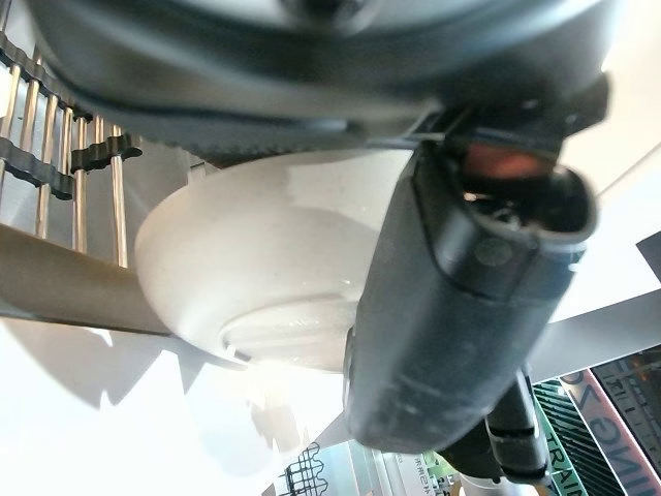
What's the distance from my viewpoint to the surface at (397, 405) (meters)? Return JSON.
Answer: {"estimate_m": 0.076}
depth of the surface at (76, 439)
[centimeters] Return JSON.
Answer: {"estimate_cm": 11.4}
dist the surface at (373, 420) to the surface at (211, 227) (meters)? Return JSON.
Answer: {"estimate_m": 0.076}
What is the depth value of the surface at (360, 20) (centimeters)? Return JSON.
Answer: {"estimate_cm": 4.4}
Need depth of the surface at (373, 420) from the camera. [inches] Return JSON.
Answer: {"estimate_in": 3.3}
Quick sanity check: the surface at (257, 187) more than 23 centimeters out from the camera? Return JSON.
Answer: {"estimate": false}
